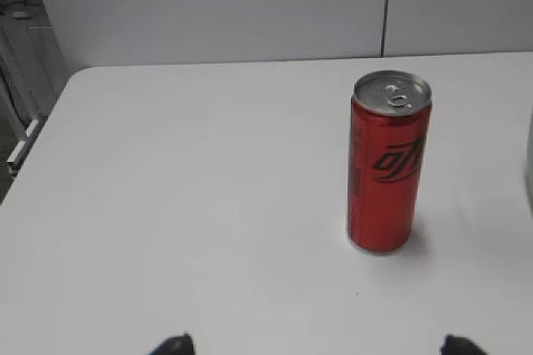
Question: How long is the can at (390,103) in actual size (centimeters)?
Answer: 14.5 centimeters

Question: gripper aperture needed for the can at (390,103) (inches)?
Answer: 2.1 inches

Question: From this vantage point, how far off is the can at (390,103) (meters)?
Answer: 0.371 meters

